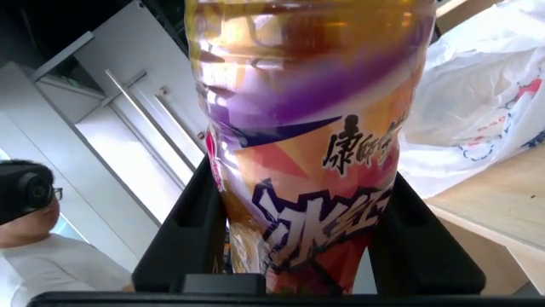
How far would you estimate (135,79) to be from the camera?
3169 mm

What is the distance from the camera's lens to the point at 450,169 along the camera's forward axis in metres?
0.376

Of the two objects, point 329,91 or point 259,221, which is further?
point 259,221

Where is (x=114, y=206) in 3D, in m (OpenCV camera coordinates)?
(-1.343, 0.448, 2.364)

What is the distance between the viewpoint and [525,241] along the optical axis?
250mm

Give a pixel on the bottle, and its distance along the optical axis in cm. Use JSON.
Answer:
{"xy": [311, 145], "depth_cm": 6.7}

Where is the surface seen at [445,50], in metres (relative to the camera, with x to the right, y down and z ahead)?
(0.322, -0.192, 0.506)

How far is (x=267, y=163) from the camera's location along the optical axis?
0.071m

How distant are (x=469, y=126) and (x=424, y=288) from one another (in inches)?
19.87

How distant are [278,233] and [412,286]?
1.44 inches

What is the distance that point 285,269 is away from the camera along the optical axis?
8.7 centimetres

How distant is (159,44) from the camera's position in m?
3.154

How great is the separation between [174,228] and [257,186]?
1.07 inches

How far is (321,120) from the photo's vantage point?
0.064 m

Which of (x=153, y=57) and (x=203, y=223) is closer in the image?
(x=203, y=223)

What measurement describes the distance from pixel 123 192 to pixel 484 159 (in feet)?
8.479

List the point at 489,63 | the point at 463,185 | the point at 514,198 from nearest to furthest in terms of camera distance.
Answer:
the point at 514,198 < the point at 463,185 < the point at 489,63

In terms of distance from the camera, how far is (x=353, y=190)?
7.6 centimetres
